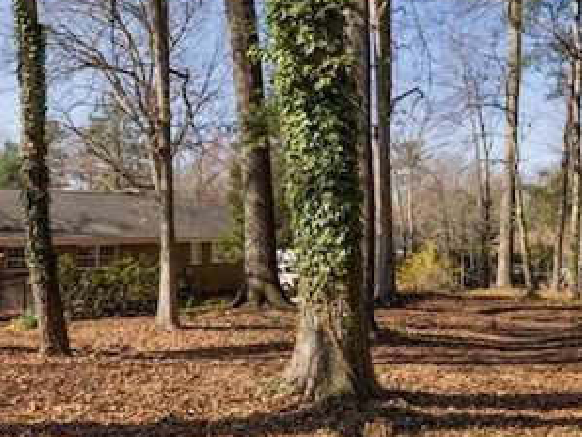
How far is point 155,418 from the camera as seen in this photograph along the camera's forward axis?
16.3 ft

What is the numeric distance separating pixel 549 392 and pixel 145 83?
422 inches

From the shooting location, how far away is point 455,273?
20732 millimetres

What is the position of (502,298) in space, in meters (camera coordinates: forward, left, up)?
(16.59, -4.93, -1.93)

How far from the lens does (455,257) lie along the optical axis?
2936cm

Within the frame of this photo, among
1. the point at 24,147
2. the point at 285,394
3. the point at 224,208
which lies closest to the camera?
the point at 285,394

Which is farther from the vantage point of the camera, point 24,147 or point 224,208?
point 224,208

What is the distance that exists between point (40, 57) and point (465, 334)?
7168 mm

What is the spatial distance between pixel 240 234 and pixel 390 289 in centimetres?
628

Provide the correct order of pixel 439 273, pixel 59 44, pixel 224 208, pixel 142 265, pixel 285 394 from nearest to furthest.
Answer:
pixel 285 394 < pixel 59 44 < pixel 142 265 < pixel 439 273 < pixel 224 208

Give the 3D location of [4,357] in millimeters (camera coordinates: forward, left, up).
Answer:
(7055, 3278, -1599)

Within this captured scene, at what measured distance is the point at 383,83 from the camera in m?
14.4

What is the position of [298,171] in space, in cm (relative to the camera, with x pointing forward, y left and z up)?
(553, -4, 39)

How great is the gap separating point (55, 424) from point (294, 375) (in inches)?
77.3

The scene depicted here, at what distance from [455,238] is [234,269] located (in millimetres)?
24457

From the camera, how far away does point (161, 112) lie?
10086mm

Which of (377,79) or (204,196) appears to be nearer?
(377,79)

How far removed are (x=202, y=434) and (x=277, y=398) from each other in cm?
87

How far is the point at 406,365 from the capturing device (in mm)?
7281

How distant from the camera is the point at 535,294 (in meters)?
17.3

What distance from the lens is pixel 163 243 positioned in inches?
409

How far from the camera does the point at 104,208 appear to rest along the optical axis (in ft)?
82.5

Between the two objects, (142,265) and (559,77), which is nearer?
(142,265)
